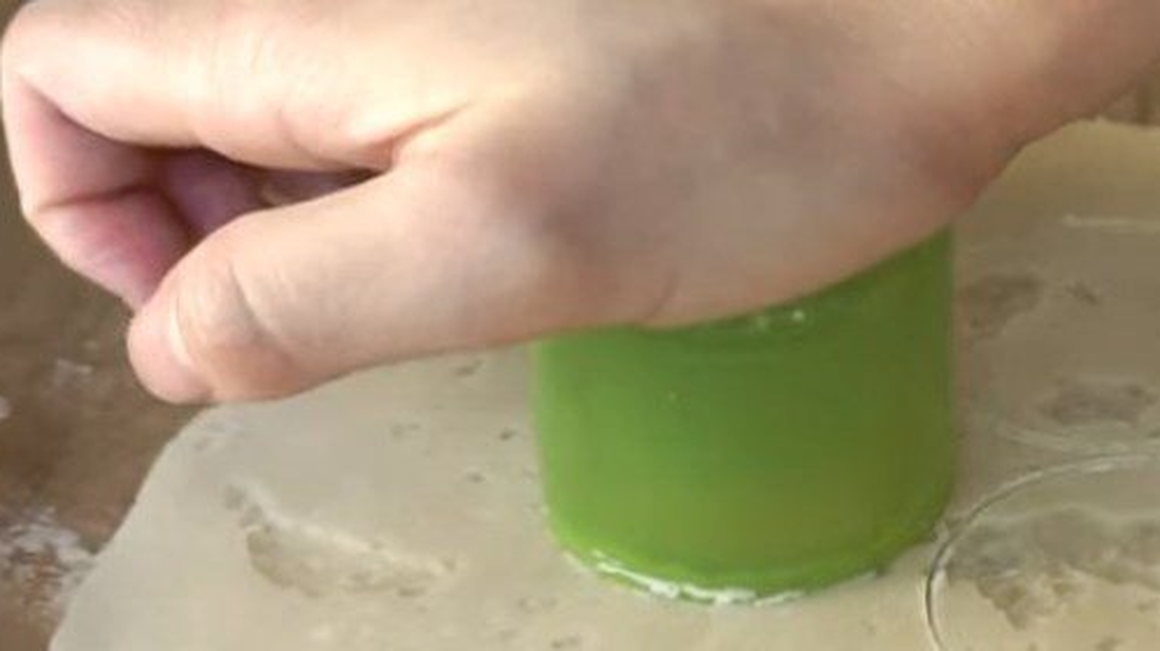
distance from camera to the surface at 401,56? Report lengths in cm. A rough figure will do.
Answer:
It's about 52 cm away.
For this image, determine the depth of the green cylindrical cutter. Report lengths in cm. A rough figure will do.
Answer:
Around 58 cm.
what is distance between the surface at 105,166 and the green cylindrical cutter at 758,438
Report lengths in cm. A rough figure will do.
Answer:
Close to 11 cm.
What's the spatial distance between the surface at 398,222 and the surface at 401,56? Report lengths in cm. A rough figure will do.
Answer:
Best guess: 3 cm.
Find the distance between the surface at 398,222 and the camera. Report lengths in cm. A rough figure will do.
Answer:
Estimated at 51 cm.
